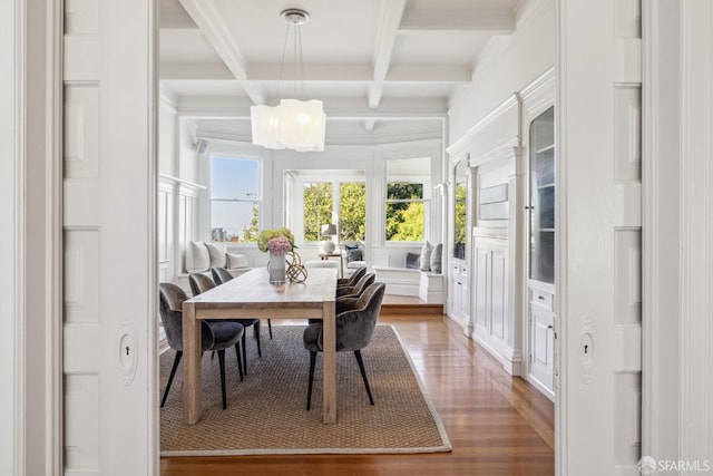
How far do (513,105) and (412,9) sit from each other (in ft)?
3.89

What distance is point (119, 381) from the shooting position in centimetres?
134

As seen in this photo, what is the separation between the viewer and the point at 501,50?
4219 mm

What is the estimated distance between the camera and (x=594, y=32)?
4.43 feet

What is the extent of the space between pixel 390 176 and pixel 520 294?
15.2 feet

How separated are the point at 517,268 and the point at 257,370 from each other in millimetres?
2421

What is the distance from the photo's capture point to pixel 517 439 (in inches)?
103

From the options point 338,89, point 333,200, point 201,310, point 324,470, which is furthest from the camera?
point 333,200

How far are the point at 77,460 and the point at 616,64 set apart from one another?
2025mm

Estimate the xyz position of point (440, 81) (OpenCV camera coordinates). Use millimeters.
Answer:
(986, -1828, 5273)

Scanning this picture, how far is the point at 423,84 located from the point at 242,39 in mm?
2456

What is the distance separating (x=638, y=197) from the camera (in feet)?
4.49

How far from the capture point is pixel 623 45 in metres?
1.37

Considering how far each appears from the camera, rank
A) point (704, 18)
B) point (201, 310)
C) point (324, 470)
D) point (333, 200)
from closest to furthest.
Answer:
1. point (704, 18)
2. point (324, 470)
3. point (201, 310)
4. point (333, 200)

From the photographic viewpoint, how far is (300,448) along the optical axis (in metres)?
2.51

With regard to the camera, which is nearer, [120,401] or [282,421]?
[120,401]

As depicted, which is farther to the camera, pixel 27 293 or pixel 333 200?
pixel 333 200

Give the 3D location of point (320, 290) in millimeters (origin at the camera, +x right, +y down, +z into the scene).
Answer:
(-271, 392, 3365)

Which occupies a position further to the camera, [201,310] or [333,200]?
[333,200]

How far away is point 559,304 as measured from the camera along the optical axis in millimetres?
1406

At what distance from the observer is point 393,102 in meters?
6.48

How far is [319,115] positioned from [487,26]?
66.4 inches

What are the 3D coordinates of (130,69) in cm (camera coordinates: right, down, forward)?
(-66, -49, 131)
